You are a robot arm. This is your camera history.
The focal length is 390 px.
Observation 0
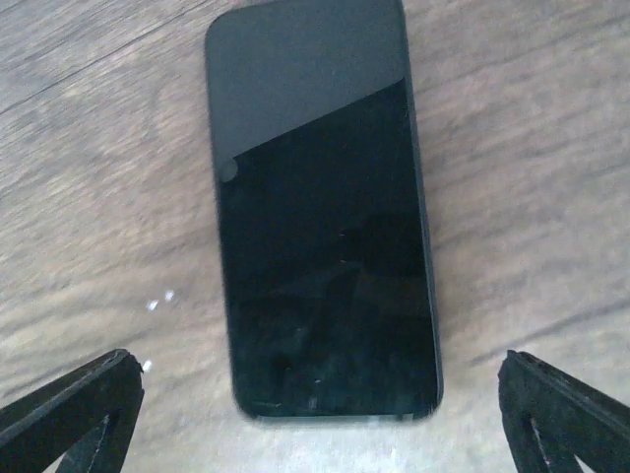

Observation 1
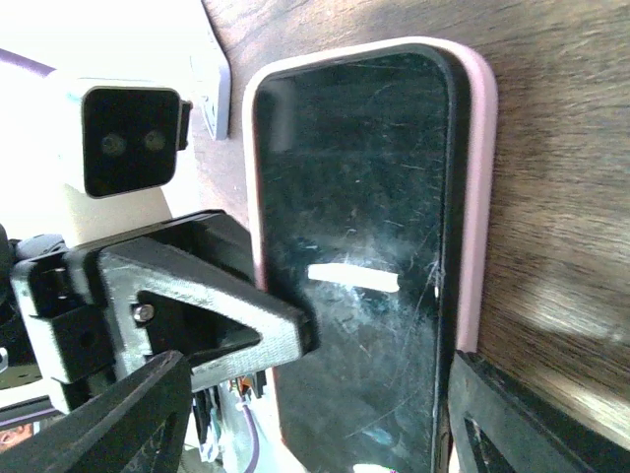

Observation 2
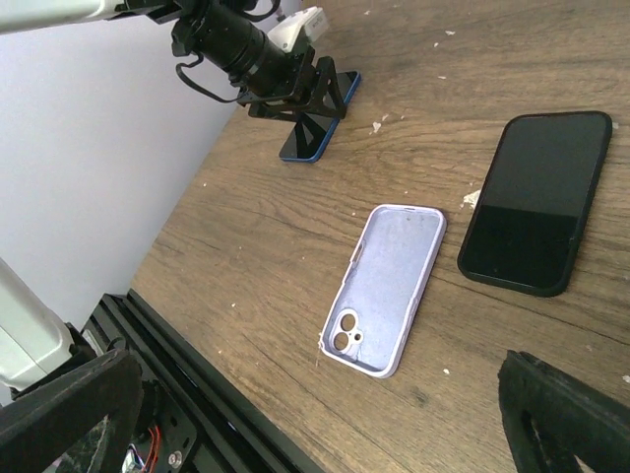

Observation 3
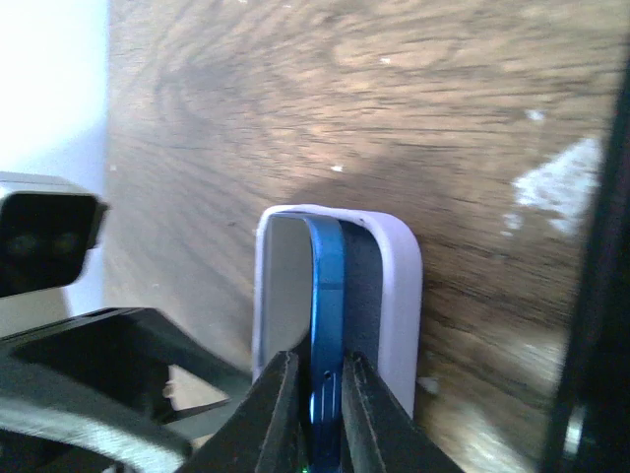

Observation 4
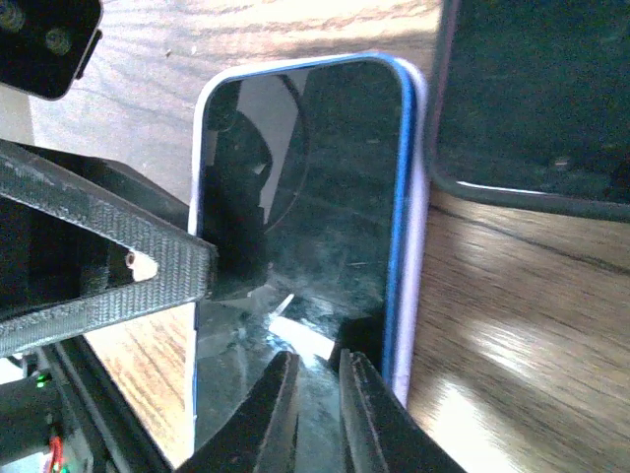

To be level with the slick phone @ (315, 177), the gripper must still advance 3.2 cm.
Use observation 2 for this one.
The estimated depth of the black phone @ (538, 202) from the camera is 28.4 cm.
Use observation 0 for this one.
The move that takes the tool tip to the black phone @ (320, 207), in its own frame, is 0.0 cm to the right, 2.6 cm up and 5.0 cm forward.
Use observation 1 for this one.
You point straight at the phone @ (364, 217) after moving 1.1 cm to the right and 3.5 cm up.
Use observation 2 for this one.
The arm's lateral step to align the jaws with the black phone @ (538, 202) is 16.3 cm to the right.
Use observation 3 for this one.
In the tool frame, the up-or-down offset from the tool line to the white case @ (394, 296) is 2.2 cm up.
